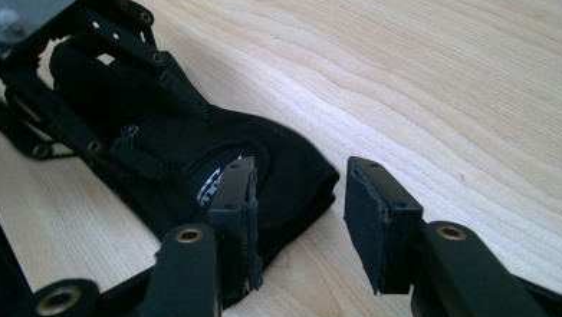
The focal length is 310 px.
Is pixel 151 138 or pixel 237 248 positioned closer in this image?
pixel 237 248

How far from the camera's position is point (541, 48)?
0.689 feet

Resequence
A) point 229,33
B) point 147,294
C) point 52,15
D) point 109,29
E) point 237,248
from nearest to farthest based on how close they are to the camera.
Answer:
point 147,294
point 237,248
point 52,15
point 109,29
point 229,33

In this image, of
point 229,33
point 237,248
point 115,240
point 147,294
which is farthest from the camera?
point 229,33

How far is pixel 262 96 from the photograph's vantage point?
222 mm

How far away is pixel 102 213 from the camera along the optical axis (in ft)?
0.644

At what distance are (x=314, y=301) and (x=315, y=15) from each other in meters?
0.212

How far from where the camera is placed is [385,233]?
72 millimetres

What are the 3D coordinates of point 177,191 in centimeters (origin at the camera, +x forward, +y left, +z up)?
(18.2, 6.1, -1.9)

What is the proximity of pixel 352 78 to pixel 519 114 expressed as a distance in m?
0.103

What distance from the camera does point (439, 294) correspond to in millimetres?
61

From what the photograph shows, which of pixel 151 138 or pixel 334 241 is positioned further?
pixel 151 138

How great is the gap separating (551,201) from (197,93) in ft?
0.709

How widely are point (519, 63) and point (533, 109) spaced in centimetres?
3.7

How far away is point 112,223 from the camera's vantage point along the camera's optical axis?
0.192m

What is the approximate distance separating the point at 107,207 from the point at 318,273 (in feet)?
0.455

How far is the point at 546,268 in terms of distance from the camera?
0.152 metres

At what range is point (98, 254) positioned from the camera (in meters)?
0.184

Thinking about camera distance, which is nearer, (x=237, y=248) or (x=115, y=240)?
(x=237, y=248)

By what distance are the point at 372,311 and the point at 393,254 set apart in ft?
0.320

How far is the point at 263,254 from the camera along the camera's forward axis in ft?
0.543

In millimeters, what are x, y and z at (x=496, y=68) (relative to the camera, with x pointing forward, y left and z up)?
(208, -142, 60)

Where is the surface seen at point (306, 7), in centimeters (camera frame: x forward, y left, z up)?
(25.8, -2.1, 12.5)
